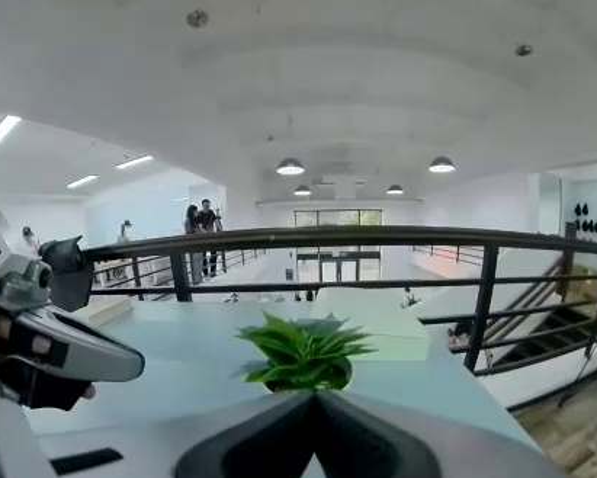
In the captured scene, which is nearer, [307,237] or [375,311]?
[375,311]

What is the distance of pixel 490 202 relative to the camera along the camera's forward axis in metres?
3.715

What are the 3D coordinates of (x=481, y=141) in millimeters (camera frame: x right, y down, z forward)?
(3568, -2154, 3517)

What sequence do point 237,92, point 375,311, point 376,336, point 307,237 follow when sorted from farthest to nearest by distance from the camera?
point 237,92
point 307,237
point 375,311
point 376,336

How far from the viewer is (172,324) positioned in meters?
0.511

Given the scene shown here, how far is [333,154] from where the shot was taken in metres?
5.749

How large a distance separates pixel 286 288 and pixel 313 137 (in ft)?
15.984

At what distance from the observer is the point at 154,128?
8.244ft

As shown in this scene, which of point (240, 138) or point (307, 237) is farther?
point (240, 138)

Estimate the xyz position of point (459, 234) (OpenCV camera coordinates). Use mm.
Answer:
(655, -43, 772)

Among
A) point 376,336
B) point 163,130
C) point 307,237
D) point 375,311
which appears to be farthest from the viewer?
point 163,130

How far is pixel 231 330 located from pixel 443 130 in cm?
542.3

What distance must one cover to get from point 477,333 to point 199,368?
1121 millimetres

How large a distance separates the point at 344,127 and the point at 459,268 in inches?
165.63

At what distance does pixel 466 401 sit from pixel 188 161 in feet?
13.419

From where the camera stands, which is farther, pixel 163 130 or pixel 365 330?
pixel 163 130

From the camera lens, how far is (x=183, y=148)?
3231 millimetres

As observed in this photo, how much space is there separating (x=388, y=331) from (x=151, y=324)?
0.594 metres

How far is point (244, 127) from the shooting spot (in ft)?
14.968

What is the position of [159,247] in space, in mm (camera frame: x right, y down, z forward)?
(-597, 18, 872)

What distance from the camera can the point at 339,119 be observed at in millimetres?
4329

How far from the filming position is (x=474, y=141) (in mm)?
3733

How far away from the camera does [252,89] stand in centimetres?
347.0
